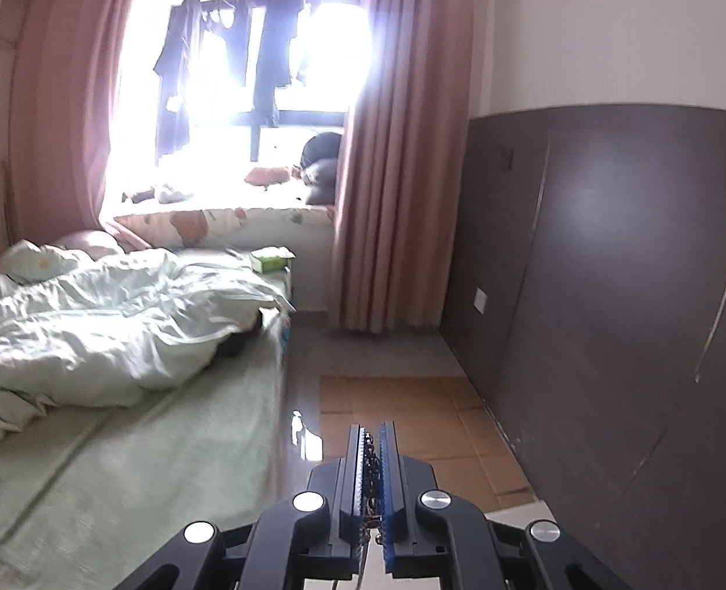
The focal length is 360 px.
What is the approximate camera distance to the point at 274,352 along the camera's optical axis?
0.889m

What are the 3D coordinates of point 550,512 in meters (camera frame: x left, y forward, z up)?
(-0.587, 0.838, -0.658)

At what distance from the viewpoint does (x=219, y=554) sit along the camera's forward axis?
0.055 metres

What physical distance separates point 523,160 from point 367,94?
71.7 centimetres

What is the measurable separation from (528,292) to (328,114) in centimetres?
195.4

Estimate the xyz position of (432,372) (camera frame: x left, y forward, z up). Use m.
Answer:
(-0.321, 1.600, -0.356)

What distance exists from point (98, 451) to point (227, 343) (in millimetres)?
397

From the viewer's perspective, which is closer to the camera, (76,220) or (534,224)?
(534,224)

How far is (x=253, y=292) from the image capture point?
0.881 metres

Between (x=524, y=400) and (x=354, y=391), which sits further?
(x=354, y=391)

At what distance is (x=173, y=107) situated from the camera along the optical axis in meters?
1.654

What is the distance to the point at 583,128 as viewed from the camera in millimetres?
820

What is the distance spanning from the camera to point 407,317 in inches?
73.85

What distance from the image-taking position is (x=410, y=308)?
185.5 centimetres

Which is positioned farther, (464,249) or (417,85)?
(464,249)

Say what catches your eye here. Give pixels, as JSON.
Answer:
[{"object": "chain necklace", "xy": [370, 476]}]

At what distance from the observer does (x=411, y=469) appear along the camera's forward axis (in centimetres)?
8.7

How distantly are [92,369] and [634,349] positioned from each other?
1193 millimetres
